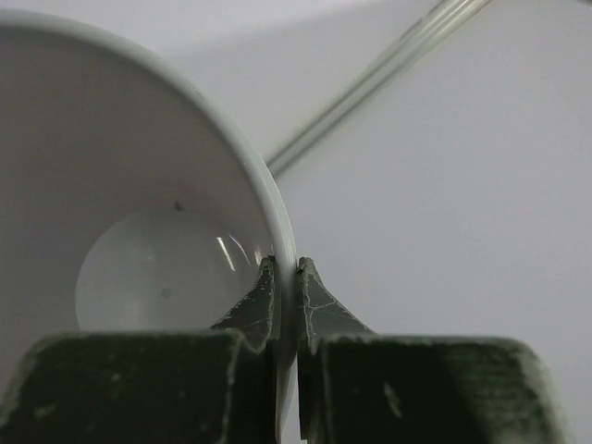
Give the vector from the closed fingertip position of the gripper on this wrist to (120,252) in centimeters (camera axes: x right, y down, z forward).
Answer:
(-10.1, 0.0, 6.2)

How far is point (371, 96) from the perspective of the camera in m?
0.569

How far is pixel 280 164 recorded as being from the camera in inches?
24.28

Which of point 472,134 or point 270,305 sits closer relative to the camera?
point 270,305

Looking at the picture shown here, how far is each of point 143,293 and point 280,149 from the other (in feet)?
1.457

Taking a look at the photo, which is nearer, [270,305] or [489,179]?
[270,305]

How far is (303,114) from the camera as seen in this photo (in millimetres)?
581

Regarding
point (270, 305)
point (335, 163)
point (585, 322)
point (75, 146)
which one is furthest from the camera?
point (335, 163)

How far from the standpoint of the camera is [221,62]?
475 mm

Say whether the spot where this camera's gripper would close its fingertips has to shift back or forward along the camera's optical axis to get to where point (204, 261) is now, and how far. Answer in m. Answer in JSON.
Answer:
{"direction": "forward", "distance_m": 0.057}

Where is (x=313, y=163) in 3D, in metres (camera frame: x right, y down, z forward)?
(0.028, -0.099, 0.598)

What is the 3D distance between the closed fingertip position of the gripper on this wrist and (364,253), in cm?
39.1

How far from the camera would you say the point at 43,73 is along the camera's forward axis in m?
0.156

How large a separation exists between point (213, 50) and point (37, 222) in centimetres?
34.9

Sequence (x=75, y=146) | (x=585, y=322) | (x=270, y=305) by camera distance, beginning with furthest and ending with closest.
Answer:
(x=585, y=322) > (x=75, y=146) > (x=270, y=305)

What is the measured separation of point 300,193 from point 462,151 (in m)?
0.250

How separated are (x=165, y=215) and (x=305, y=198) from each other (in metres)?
0.388

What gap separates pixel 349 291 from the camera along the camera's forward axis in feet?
1.737

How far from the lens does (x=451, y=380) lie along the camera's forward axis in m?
0.031

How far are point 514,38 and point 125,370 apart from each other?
0.600 meters

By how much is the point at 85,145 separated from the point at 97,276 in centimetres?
7.6

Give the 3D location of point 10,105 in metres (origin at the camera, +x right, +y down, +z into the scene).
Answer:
(-0.129, -0.053, 0.161)

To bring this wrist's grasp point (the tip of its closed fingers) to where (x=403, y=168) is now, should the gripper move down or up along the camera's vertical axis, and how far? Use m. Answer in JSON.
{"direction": "up", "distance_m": 0.094}

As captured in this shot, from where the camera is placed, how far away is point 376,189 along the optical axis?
1.720 ft

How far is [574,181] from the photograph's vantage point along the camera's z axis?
1.436ft

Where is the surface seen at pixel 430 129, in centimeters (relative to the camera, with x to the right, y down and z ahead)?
(18.8, -13.0, 50.3)

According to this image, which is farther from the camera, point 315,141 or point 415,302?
point 315,141
